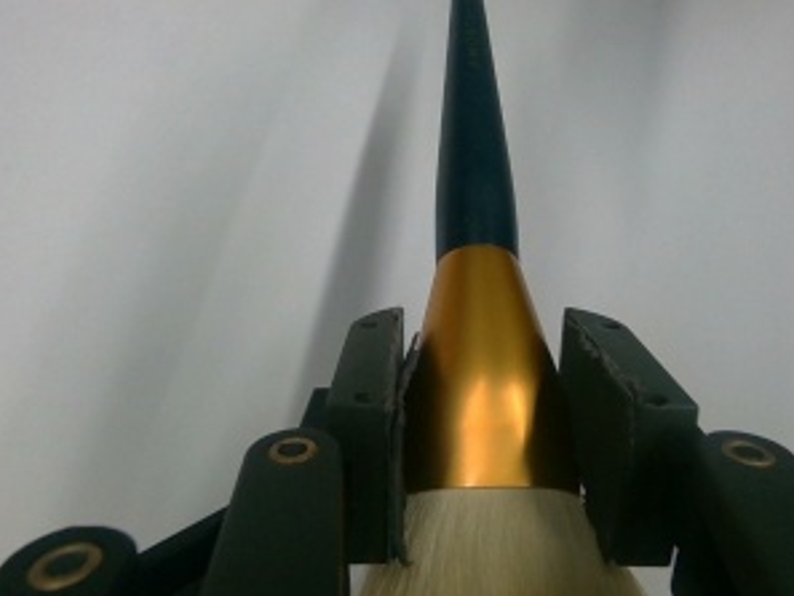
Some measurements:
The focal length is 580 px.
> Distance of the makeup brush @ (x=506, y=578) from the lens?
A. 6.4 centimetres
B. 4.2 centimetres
A. 6.4 centimetres
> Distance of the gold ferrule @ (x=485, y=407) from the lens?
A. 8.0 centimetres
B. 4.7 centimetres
A. 8.0 centimetres
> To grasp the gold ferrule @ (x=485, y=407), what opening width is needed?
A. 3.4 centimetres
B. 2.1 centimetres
B. 2.1 centimetres
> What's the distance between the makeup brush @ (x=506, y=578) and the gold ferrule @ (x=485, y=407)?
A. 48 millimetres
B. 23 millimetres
B. 23 millimetres
